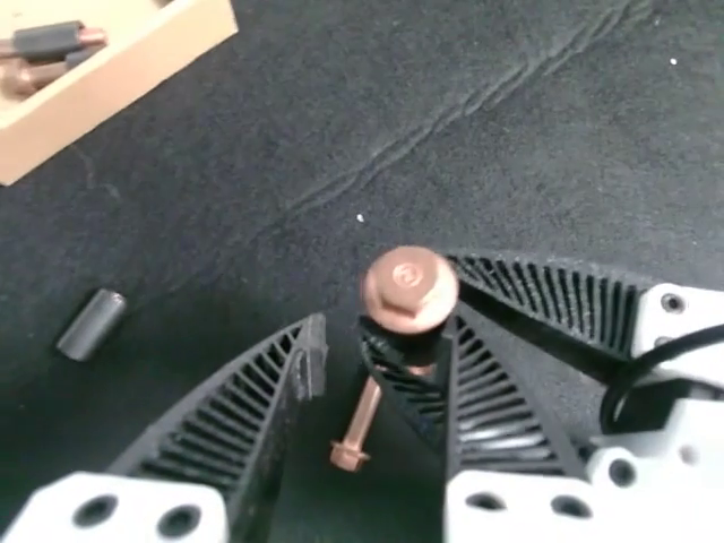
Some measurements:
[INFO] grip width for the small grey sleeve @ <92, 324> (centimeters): 2
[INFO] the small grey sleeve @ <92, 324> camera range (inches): 10
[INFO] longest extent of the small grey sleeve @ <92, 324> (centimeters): 4
